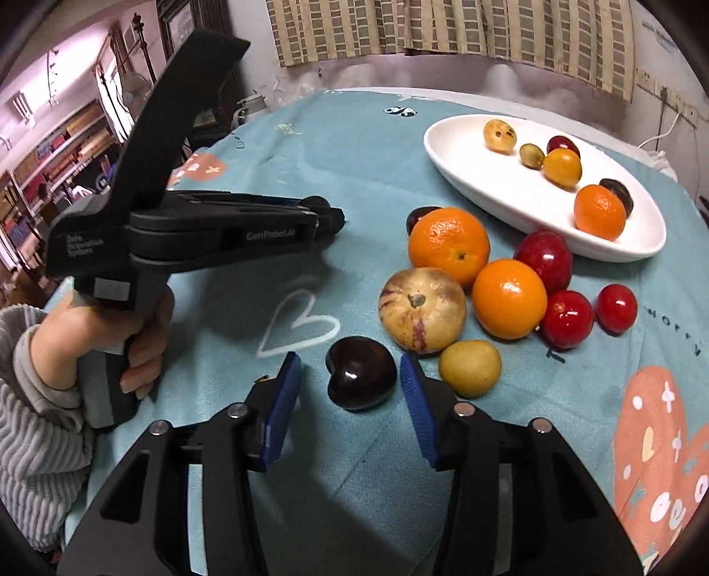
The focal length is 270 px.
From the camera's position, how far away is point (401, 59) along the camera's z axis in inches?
30.83

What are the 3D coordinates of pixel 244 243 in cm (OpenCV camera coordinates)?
(-3.9, -1.7, 9.5)

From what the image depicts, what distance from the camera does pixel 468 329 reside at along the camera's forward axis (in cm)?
12.9

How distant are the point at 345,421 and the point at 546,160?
27.1 centimetres

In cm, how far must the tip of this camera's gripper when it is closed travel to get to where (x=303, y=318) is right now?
4.1

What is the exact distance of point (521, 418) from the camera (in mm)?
93

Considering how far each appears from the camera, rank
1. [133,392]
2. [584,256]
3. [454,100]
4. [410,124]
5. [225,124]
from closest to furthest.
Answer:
[133,392], [584,256], [410,124], [454,100], [225,124]

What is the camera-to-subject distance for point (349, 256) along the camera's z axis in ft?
0.579

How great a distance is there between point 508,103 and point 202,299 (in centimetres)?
63.3

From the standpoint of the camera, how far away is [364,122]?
35.3 centimetres

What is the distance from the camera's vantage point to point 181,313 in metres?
0.167

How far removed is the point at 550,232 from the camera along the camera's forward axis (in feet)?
0.395

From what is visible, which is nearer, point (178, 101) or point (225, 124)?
point (178, 101)

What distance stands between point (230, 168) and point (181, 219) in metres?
0.305

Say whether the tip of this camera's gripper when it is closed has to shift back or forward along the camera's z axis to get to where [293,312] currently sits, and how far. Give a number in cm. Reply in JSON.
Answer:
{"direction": "forward", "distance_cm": 2.7}

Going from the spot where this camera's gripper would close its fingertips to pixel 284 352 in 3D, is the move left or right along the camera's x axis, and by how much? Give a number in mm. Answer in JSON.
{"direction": "left", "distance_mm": 37}

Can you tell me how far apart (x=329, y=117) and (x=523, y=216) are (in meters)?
0.381

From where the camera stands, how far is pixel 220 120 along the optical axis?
1.189 metres

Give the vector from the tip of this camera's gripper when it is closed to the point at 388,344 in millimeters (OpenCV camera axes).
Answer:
(17, -9, 3)

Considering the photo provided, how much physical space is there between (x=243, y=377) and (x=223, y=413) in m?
0.066

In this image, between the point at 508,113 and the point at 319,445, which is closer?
the point at 319,445

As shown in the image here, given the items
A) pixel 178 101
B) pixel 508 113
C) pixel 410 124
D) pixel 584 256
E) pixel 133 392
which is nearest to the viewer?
pixel 178 101

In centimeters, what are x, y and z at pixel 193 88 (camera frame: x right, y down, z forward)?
(-5.9, -7.5, 6.8)

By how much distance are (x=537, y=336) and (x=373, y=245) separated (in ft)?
0.382

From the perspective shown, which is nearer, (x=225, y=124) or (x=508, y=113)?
(x=508, y=113)

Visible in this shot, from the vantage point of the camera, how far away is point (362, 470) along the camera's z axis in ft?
0.307

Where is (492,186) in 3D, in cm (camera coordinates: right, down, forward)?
(12.2, -8.8, 20.0)
